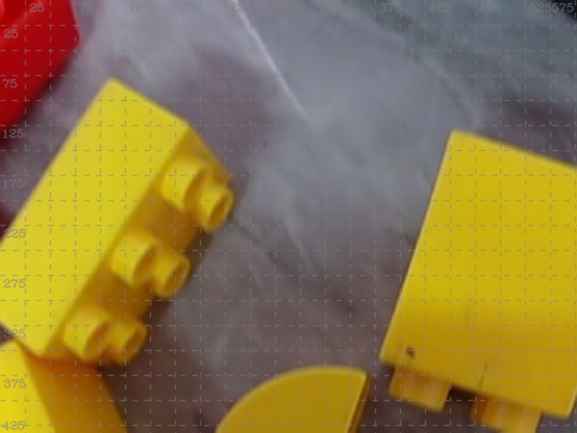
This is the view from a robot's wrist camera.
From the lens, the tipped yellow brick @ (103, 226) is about 112 mm away.
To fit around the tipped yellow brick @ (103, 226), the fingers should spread 47 mm.
